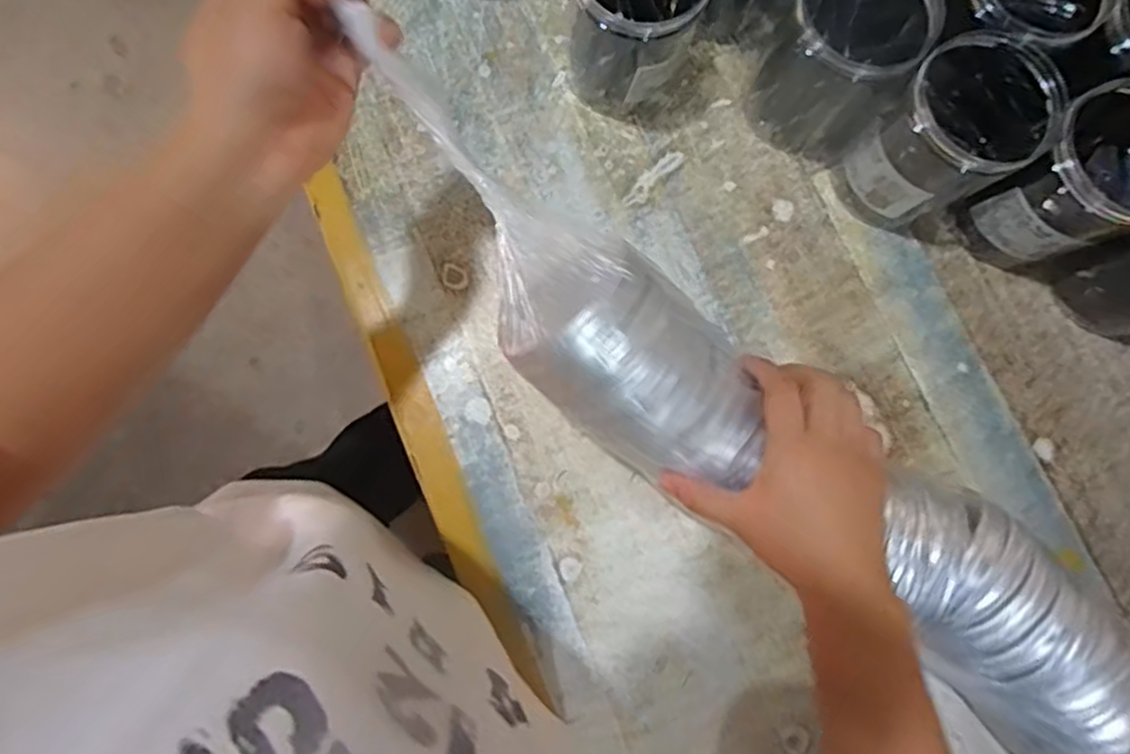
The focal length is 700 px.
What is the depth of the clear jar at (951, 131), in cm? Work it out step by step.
Opposite edges: (1033, 47), (882, 228)
Physical size ≈ 17.8 cm
Size in pixels = √((1033 - 882)² + (228 - 47)²) = 236 px
Depth = focal length × physical size / size in pixels = 700 × 17.8 / 236 = 52.8 cm
